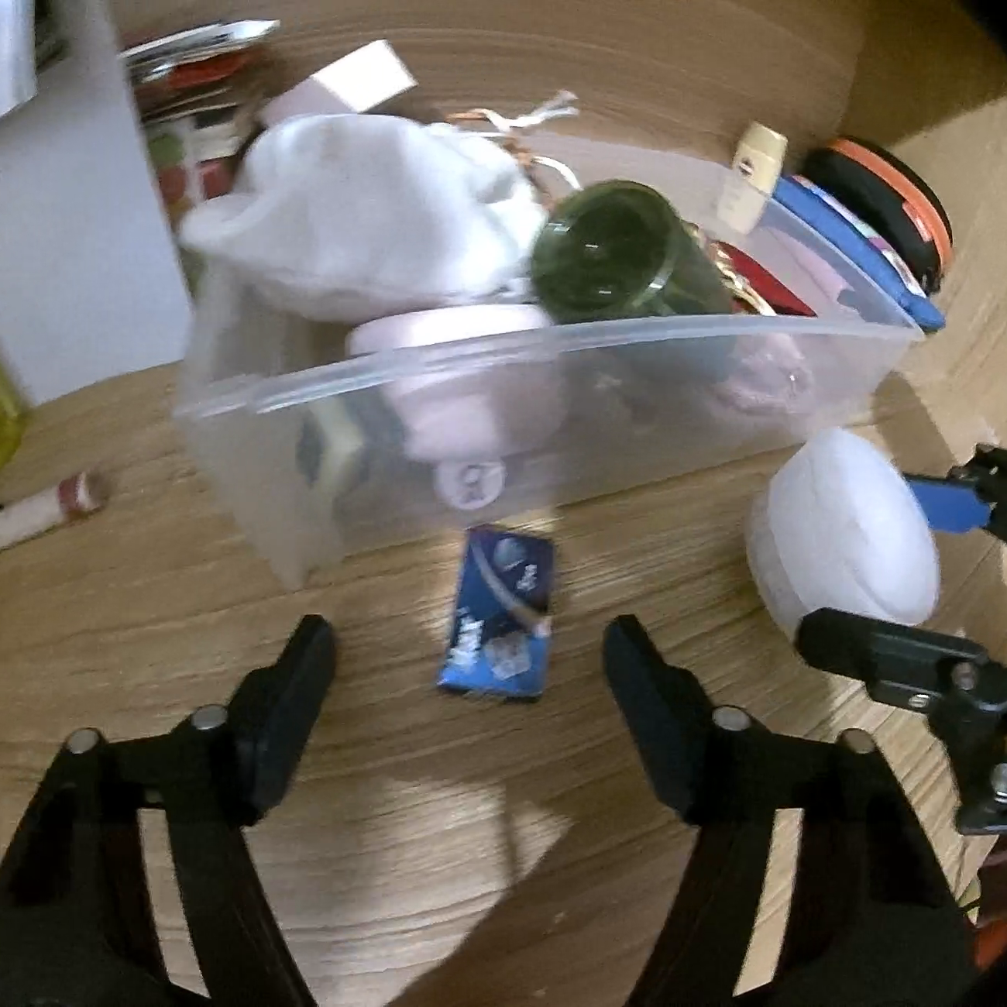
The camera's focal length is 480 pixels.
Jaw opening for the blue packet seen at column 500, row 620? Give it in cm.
My estimate is 2.6 centimeters.
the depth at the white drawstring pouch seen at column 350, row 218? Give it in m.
The depth is 0.094 meters.
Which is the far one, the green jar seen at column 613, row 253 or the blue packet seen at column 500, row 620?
The blue packet is farther.
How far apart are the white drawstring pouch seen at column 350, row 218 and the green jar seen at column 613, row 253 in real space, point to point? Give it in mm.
I get 60 millimeters.
